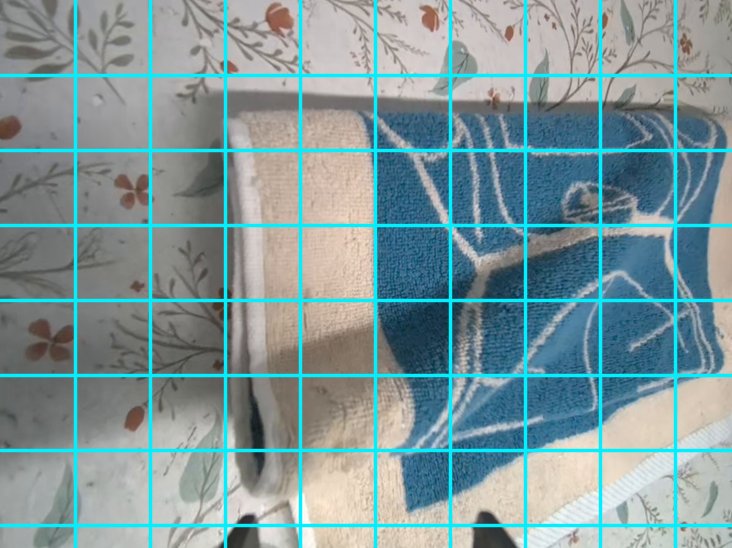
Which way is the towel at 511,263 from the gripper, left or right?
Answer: right
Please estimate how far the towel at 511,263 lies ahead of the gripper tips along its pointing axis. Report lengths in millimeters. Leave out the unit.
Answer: 113
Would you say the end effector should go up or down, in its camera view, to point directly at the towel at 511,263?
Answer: up
